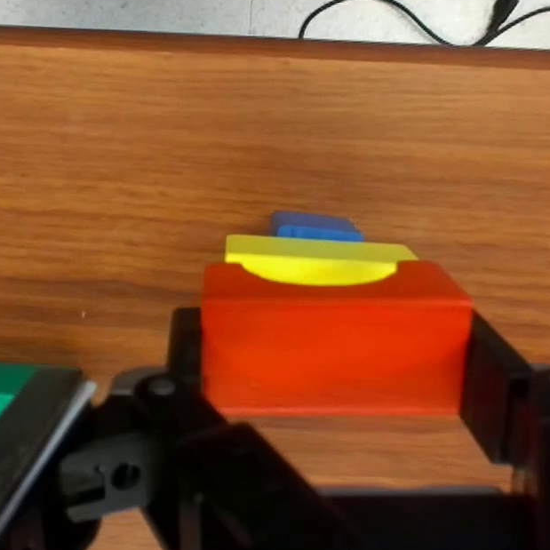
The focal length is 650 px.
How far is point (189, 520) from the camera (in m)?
0.101
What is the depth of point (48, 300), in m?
0.265
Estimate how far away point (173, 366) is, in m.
0.127
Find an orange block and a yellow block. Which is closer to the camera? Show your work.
Orange block: at (335, 355), depth ≈ 15.7 cm
Yellow block: at (320, 259), depth ≈ 17.9 cm
Comparison: 15.7 < 17.9
Closer to the camera: orange block
